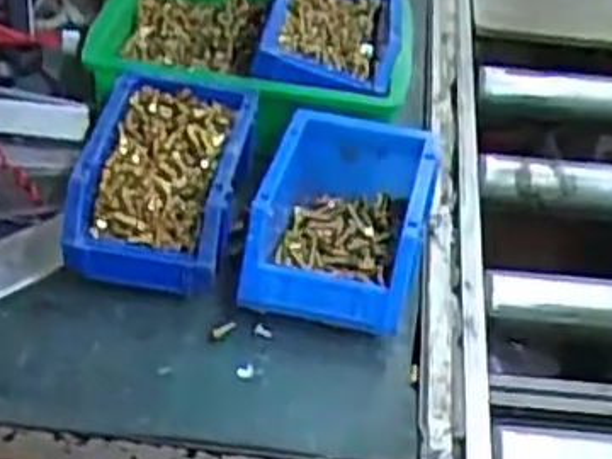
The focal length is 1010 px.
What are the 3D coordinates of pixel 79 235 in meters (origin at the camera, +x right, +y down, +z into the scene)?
(-0.143, 0.004, 0.640)

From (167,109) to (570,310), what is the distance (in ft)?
1.104

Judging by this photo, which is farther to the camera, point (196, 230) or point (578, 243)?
point (578, 243)

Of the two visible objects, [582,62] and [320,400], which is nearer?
[320,400]

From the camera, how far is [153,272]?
65.6 centimetres

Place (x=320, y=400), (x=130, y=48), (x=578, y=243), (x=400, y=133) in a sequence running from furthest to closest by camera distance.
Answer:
1. (x=578, y=243)
2. (x=130, y=48)
3. (x=400, y=133)
4. (x=320, y=400)

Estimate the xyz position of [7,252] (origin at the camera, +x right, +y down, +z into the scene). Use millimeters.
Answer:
(-197, 15, 674)

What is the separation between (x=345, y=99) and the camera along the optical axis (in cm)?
74.5

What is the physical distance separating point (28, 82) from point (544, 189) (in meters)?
0.445

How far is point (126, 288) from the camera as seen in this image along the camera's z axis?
2.171ft

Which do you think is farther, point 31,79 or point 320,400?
point 31,79

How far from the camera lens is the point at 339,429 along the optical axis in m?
0.597

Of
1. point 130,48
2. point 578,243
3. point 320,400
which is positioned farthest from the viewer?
point 578,243

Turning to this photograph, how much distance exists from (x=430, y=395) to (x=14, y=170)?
333 mm

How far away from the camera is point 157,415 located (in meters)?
0.600

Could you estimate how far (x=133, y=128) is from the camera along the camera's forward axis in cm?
70.1

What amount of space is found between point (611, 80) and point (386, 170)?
1.258 feet

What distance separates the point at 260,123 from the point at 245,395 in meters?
0.223

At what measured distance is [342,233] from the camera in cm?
70.2

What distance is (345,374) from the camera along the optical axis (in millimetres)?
633

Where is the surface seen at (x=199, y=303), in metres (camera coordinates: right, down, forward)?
(-0.069, 0.048, 0.658)

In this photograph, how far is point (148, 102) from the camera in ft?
2.354

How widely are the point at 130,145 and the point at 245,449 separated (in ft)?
0.752
